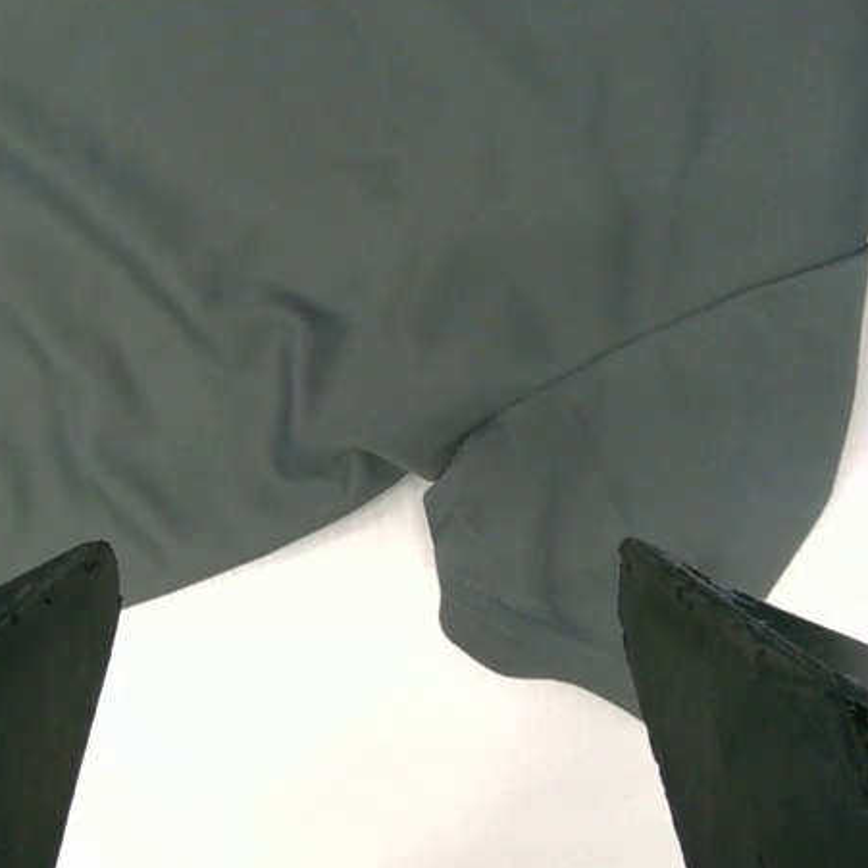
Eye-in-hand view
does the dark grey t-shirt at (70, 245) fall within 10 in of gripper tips Yep.
